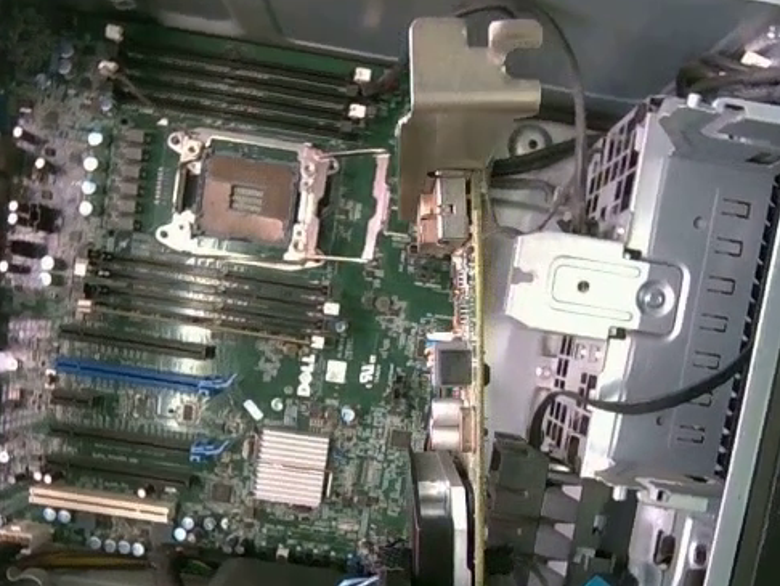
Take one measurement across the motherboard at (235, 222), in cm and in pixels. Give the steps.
Physical size ≈ 31.0 cm
Edges: (214, 550), (247, 44)
Size in the image = sqrt((247 - 214)^2 + (550 - 44)^2) = 507 px
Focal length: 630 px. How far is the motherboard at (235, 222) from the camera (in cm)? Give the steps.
Distance from the camera = focal length * physical size / size in the image = 630 * 31.0 / 507 = 38.5 cm
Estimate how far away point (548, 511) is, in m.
0.326
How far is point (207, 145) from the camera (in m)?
0.377
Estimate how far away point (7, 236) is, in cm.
37.7
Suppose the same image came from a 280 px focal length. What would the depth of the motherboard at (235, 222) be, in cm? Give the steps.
Distance from the camera = focal length * physical size / size in the image = 280 * 31.0 / 507 = 17.1 cm
